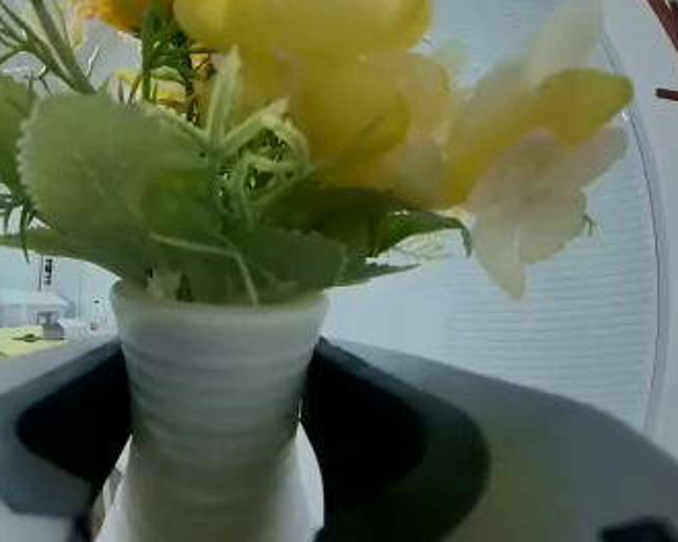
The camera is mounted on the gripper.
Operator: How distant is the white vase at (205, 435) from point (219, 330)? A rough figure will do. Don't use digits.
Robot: Four centimetres.
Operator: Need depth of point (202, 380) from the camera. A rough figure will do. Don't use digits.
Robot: Eight centimetres.
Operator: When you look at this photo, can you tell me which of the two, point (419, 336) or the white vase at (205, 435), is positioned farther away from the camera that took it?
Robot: Point (419, 336).
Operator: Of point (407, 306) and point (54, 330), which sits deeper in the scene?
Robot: Point (54, 330).
